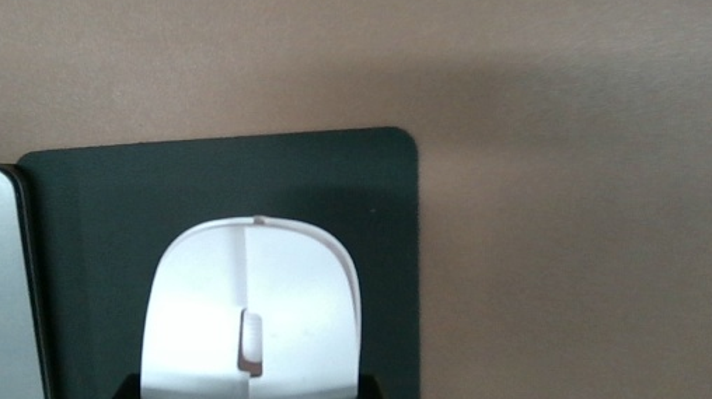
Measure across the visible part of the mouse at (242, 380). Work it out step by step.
Real size ≈ 5.7 cm
Edges: (140, 380), (356, 380)
Apparent size = 356 - 140 = 216 px
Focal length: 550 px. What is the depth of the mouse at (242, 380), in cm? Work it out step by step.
Depth = focal length * real size / apparent size = 550 * 5.7 / 216 = 14.5 cm
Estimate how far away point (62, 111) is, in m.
0.214
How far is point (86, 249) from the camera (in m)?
0.226
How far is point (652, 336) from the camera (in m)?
0.225
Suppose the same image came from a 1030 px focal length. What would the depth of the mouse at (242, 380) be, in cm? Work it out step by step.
Depth = focal length * real size / apparent size = 1030 * 5.7 / 216 = 27.2 cm
